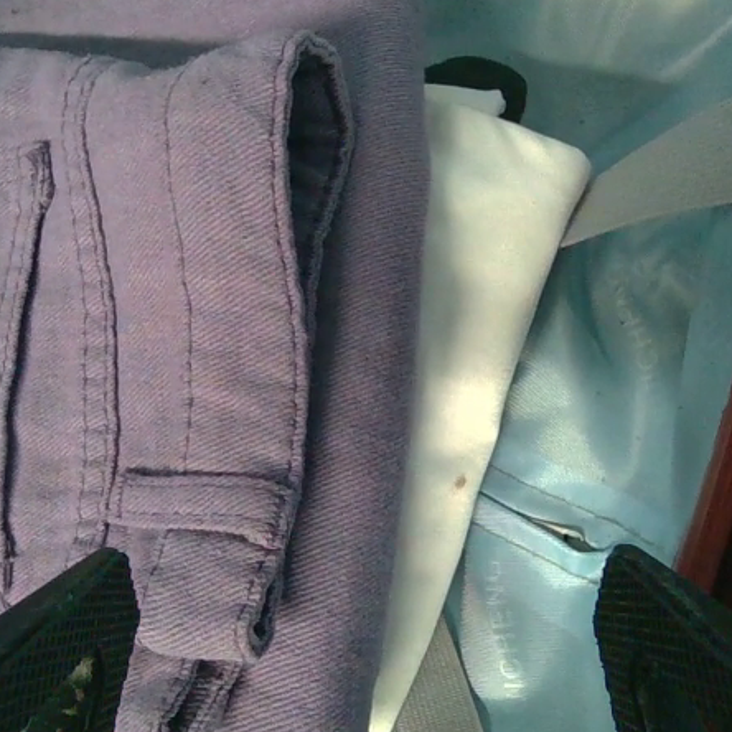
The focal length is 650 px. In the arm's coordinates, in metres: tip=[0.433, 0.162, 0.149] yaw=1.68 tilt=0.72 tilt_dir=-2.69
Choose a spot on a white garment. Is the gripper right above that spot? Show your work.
White garment: at (488, 297)
Where the gripper would land: (457, 535)
Gap right in the picture ≈ 0.013 m
Gap up in the picture ≈ 0.062 m
Picture right, in the arm's axes = (cos(yaw), sin(yaw)) = (cos(1.68), sin(1.68)) = (-0.109, 0.994)
Picture up, in the arm's axes = (-sin(yaw), cos(yaw)) = (-0.994, -0.109)
Move = gap right × picture right + gap up × picture up = 0.013 × (-0.109, 0.994) + 0.062 × (-0.994, -0.109) = (-0.063, 0.006) m
New position = tip + move = (0.433, 0.162) + (-0.063, 0.006) = (0.370, 0.168) m
Distance to move = √((-0.063)² + 0.006²) = 0.063 m
Lined up (within 0.02 m)? 0.063 ≥ 0.02, so no
